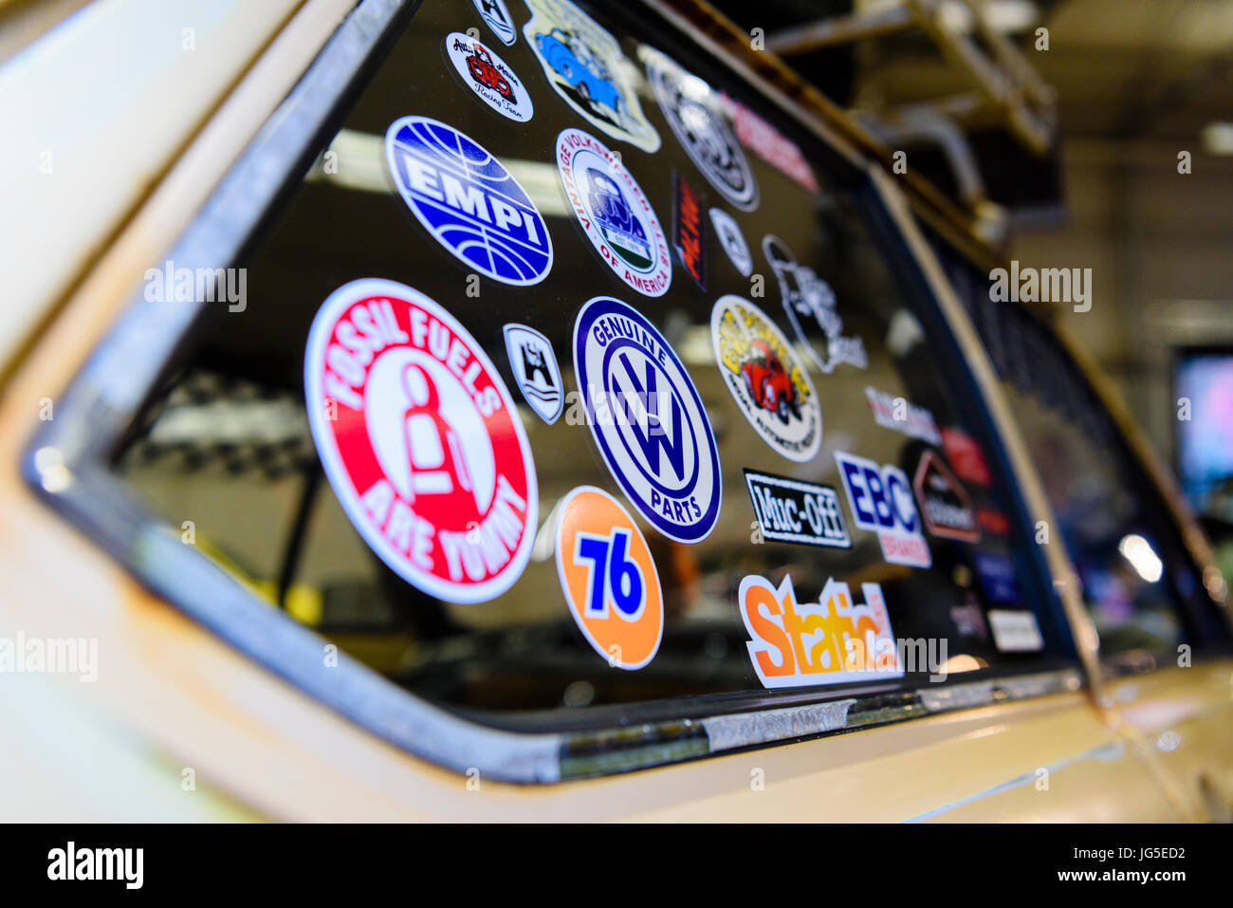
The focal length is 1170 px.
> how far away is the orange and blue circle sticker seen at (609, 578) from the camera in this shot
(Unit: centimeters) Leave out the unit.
45.2
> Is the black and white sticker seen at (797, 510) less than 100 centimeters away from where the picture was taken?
yes
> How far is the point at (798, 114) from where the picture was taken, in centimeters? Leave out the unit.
75.0
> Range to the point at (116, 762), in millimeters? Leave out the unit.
300
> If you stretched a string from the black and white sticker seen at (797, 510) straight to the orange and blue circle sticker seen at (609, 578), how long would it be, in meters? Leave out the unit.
0.138
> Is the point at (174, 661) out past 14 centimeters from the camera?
yes
